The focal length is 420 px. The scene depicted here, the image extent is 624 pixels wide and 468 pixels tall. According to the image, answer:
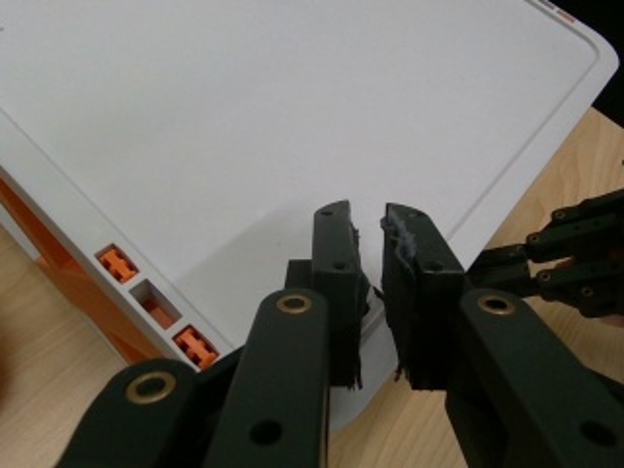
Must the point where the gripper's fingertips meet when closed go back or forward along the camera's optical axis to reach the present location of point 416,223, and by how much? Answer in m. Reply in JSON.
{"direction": "back", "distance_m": 0.020}

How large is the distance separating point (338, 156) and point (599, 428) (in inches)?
3.92

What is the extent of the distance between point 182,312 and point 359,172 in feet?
0.206

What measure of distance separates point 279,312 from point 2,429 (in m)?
0.231

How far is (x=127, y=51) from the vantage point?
135 millimetres

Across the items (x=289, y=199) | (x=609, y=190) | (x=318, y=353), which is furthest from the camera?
(x=609, y=190)

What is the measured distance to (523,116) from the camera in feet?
0.530

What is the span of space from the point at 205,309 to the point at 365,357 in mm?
38

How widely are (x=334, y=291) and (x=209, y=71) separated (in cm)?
9.6

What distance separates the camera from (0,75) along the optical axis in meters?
0.120

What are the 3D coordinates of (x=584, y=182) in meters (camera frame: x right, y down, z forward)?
(0.275, -0.052, 0.416)

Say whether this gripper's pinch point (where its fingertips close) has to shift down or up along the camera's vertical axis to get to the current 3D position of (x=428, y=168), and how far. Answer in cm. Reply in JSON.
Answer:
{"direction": "up", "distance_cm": 2.3}

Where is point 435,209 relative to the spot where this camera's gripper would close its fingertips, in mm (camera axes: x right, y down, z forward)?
(24, -9, 16)

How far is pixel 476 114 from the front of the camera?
0.156 meters

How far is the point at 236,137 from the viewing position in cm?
12.7

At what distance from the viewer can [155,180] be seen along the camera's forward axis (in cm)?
11.3

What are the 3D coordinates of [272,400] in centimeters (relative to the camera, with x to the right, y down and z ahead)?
(-0.5, 2.0, 5.1)

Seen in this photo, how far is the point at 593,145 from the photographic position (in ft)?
1.481

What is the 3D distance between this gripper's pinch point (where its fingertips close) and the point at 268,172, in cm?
3.5

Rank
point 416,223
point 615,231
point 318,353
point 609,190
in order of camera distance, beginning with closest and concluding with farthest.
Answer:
point 318,353, point 416,223, point 615,231, point 609,190

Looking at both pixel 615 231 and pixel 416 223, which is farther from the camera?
pixel 615 231

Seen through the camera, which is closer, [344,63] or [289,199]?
[289,199]

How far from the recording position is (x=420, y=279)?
0.247 feet

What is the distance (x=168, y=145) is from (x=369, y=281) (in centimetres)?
6.8

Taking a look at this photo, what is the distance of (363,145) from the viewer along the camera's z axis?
136 mm

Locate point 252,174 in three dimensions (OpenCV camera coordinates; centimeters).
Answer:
(-1.7, -1.7, 12.2)
